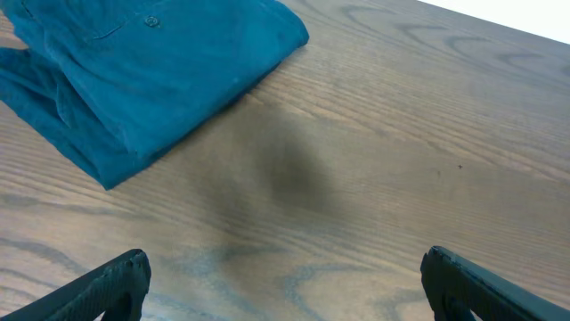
Gripper-to-stitched blue fabric near (134, 66) alignment offset, please. Report lengths in meters. A rough figure will do. Just the number. Positive means right and up.
Answer: -0.16, 0.03
if the hand moves 0.2 metres straight ahead, does it still fall short of the stitched blue fabric near (134, 66)
Answer: Yes
